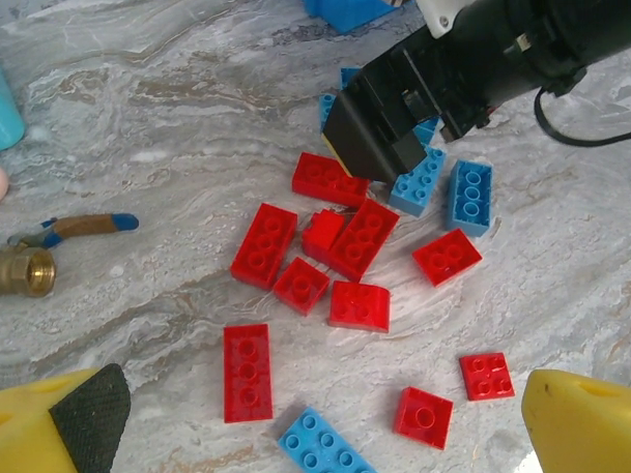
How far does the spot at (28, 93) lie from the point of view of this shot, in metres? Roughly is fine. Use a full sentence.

In camera coordinates, the spot at (28, 93) has a depth of 0.40 m.

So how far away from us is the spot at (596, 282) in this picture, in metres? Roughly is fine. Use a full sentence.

The spot at (596, 282) lies at roughly 0.34 m from the camera.

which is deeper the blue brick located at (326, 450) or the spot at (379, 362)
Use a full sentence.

Checking the blue brick located at (326, 450) against the spot at (379, 362), the farther from the camera turns out to be the spot at (379, 362).

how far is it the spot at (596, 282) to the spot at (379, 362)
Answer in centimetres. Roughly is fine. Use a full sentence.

The distance of the spot at (596, 282) from the spot at (379, 362) is about 20 cm.

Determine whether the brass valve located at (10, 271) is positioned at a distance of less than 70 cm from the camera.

yes

